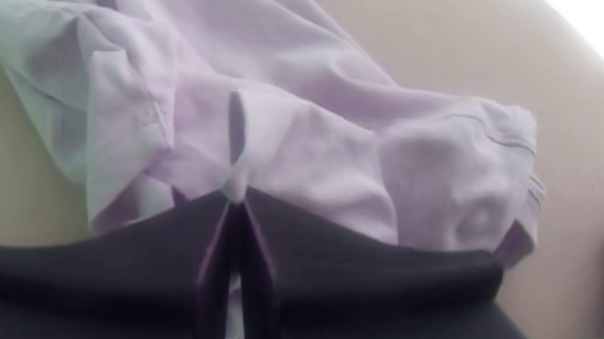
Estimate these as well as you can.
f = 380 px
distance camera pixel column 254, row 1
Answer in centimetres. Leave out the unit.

22.9

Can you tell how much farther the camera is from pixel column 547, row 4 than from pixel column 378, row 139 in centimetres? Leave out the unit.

13.3

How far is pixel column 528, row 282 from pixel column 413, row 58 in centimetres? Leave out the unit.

17.7

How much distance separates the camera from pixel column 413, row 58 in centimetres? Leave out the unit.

24.9

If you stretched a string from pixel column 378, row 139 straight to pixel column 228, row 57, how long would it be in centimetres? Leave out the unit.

10.3

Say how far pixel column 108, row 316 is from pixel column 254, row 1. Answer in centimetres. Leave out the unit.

22.8

